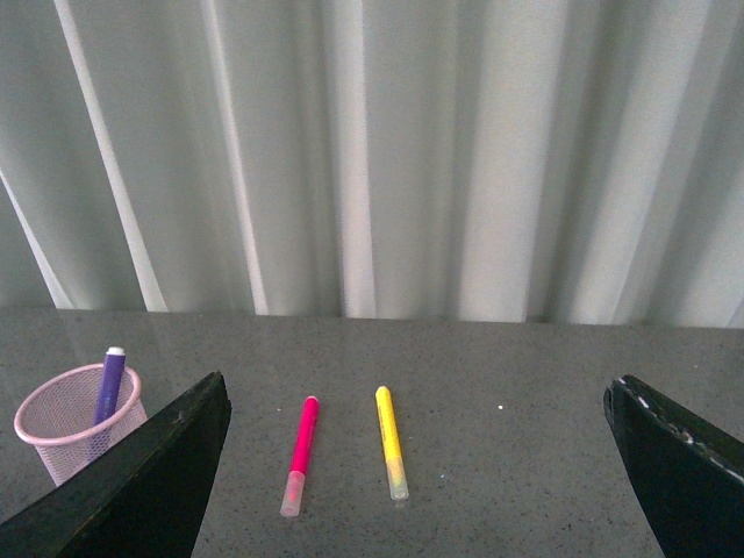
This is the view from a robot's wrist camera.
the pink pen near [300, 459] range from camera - 17 in
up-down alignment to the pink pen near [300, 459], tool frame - Down: 11 in
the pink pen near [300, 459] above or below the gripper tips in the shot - Below
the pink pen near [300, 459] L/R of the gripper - Left
